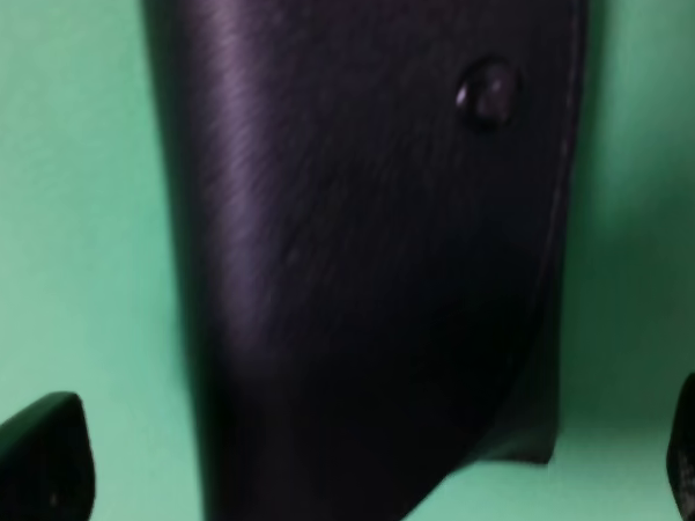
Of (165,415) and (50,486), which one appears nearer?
(50,486)

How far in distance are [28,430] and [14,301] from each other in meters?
0.053

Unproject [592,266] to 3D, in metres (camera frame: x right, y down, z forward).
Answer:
(0.050, 0.001, 0.144)

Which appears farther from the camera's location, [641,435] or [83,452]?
[641,435]

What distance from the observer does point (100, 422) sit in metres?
0.161

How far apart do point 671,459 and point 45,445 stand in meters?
0.104

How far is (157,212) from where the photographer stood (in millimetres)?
142

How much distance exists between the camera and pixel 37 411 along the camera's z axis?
0.113 metres

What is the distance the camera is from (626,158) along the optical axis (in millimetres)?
137

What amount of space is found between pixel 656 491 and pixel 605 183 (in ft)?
0.249

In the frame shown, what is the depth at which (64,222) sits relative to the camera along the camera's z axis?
0.144 m

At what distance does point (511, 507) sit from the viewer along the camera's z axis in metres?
0.167

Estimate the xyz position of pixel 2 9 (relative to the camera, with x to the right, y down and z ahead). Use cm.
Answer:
(-6.3, -4.6, 13.0)

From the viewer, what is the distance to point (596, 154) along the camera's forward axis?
0.447 feet

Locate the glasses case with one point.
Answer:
(356, 237)

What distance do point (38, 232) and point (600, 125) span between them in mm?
114

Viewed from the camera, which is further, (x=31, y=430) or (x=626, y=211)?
(x=626, y=211)

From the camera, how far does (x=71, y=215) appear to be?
0.471ft
